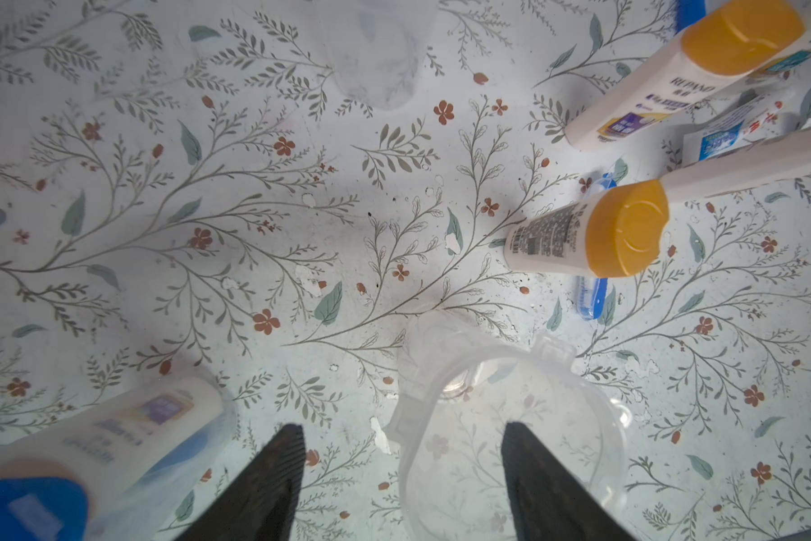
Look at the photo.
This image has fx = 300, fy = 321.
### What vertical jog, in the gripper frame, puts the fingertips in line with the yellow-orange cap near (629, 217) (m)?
0.047 metres up

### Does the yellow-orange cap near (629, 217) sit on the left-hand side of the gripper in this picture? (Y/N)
N

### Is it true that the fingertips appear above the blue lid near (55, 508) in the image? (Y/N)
Y

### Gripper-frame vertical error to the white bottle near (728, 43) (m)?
0.111 metres up

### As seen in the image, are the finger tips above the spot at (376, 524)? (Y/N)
Y

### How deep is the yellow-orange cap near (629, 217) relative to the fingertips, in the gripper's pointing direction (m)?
0.064 metres

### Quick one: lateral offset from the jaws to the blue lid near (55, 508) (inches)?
4.7 inches to the left

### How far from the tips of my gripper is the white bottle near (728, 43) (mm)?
213 millimetres

